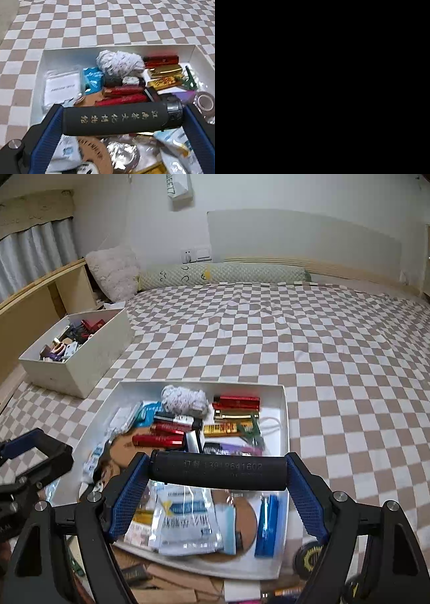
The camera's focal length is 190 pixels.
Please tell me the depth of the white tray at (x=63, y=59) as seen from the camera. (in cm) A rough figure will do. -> Around 33 cm.
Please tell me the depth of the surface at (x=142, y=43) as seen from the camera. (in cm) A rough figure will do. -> Around 42 cm.
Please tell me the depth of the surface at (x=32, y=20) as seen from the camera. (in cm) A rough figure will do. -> Around 45 cm.
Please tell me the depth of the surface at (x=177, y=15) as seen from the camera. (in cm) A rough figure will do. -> Around 52 cm.
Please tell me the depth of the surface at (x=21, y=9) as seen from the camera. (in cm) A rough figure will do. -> Around 48 cm.
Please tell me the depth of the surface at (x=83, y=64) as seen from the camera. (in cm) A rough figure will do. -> Around 34 cm.
